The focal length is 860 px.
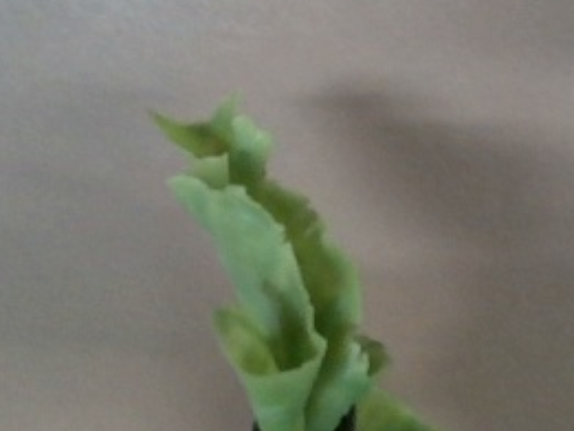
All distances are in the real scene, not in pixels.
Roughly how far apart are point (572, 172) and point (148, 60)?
4.52 inches

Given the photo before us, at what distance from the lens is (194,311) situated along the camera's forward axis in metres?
0.246

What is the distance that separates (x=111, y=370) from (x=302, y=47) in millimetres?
111

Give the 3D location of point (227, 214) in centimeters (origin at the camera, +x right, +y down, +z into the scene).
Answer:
(-1.0, 0.0, 14.4)

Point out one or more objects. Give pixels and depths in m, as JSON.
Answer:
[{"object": "lettuce", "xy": [291, 333], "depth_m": 0.145}]

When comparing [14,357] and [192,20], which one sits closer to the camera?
[192,20]

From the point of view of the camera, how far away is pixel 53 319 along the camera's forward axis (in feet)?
0.838

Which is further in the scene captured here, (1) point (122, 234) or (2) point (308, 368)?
(1) point (122, 234)

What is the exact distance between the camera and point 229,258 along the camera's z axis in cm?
14.7

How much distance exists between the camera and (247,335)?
0.144 metres

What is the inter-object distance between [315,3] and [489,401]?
0.119m

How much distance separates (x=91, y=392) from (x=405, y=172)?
115mm

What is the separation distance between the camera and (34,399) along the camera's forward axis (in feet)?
0.869

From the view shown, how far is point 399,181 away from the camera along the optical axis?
0.224 meters

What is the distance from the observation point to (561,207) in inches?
8.60

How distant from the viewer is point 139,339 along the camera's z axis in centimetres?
25.2

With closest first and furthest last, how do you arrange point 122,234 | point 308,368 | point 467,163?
point 308,368 → point 467,163 → point 122,234

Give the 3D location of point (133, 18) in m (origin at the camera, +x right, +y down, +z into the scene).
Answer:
(-0.040, -0.052, 0.224)
